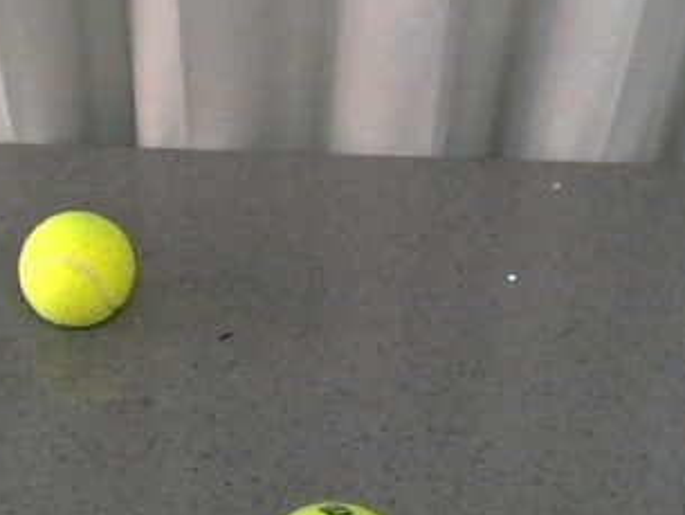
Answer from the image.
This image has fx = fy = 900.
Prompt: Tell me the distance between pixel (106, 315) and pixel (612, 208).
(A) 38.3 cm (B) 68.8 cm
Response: A

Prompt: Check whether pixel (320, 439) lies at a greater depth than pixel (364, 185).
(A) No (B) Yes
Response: A

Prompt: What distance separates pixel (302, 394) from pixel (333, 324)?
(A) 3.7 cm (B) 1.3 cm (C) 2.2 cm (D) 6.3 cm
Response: D

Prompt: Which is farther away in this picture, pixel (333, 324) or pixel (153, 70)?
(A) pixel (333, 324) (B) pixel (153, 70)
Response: B

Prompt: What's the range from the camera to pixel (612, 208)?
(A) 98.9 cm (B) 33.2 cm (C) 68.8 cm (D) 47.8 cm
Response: C

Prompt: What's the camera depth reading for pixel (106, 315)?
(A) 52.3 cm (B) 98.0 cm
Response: A

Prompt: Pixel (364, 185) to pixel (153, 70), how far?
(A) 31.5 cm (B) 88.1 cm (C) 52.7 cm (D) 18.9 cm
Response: D

